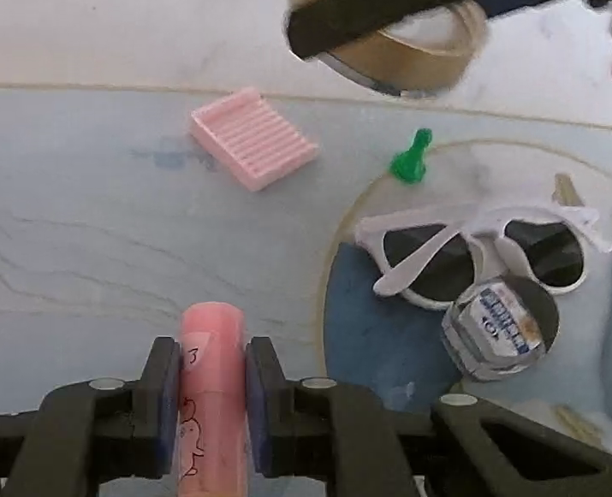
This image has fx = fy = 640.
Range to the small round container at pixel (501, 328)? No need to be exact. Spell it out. Twenty-two centimetres.
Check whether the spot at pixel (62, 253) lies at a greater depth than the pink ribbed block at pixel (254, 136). No.
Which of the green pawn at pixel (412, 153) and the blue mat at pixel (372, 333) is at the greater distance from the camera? The green pawn.
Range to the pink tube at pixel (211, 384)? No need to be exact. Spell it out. Fourteen centimetres.
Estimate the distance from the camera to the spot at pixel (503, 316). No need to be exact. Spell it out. Twenty-three centimetres.
